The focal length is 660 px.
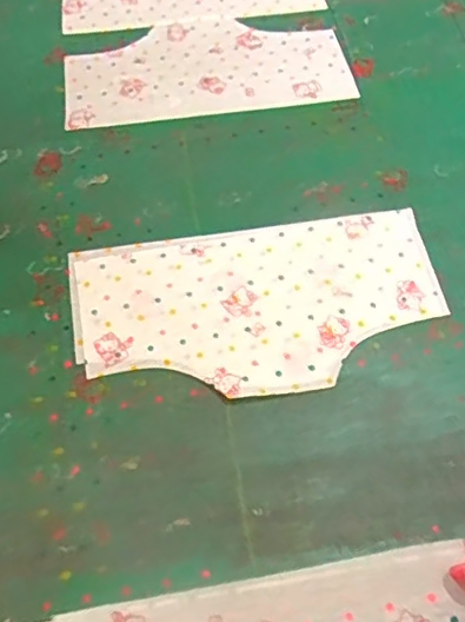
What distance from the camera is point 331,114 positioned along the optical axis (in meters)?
0.735

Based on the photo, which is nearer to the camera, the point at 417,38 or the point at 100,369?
the point at 100,369

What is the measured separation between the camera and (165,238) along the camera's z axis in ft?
2.097

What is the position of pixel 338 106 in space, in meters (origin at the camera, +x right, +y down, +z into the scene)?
(0.119, -0.230, 0.744)

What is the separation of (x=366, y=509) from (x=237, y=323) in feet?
0.625

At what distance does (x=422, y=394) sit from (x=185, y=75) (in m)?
0.459

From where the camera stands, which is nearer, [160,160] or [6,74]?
[160,160]

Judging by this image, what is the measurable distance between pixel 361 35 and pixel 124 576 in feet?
2.175

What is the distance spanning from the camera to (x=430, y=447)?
0.538m

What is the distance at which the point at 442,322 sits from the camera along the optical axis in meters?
0.590

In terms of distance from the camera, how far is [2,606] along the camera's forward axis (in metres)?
0.469

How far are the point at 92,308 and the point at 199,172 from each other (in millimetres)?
191

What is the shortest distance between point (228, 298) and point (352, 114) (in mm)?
277

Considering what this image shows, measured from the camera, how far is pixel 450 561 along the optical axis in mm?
467

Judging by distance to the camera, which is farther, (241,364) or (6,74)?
(6,74)

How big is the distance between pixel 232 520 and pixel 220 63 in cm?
53.5

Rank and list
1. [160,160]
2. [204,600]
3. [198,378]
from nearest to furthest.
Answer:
[204,600], [198,378], [160,160]

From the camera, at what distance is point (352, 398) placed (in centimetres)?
55.3

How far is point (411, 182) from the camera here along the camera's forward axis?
0.675 meters

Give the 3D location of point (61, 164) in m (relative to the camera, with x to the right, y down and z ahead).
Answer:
(-0.181, -0.156, 0.690)

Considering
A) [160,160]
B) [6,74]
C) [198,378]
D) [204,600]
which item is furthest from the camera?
[6,74]

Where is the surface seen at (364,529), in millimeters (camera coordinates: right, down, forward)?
(98, 163, 496)

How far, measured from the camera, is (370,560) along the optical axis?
48.0 centimetres
